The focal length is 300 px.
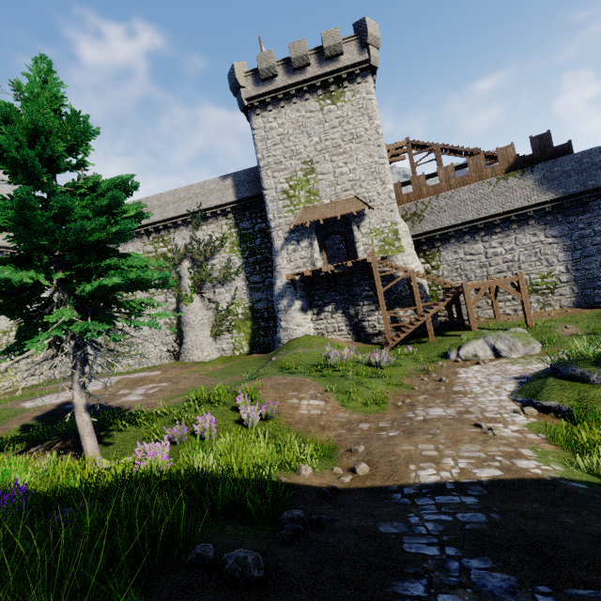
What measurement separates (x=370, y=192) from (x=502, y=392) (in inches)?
672

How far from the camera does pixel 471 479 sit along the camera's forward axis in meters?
4.95

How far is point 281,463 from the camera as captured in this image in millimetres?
6148

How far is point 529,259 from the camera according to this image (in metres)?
21.3

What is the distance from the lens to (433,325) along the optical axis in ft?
70.2

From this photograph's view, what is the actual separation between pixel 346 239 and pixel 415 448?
1894cm

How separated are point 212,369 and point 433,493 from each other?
861 inches

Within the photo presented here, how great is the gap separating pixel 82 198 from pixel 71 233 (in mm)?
1635

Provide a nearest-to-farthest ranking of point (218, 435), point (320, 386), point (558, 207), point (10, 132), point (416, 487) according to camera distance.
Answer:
point (416, 487) → point (10, 132) → point (218, 435) → point (320, 386) → point (558, 207)

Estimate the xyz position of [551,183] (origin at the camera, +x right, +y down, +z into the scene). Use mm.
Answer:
(16836, -7836, 20141)

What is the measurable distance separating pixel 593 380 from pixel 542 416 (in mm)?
1731

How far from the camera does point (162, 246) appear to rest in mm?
28891

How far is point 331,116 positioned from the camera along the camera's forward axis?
23.0 metres

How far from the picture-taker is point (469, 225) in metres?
22.3

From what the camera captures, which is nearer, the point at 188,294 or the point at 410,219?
the point at 410,219

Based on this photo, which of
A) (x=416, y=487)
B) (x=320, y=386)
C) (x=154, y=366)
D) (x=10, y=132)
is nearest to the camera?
(x=416, y=487)

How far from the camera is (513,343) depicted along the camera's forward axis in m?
13.5

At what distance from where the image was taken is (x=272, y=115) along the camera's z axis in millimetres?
23812

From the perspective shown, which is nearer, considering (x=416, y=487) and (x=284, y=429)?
(x=416, y=487)

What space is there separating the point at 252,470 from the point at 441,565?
3.38m

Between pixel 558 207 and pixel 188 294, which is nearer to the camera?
pixel 558 207

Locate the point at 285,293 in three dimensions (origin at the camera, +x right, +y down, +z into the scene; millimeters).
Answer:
(-1125, -544, 23219)

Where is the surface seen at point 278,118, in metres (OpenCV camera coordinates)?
(-1.74, -14.34, 23.72)
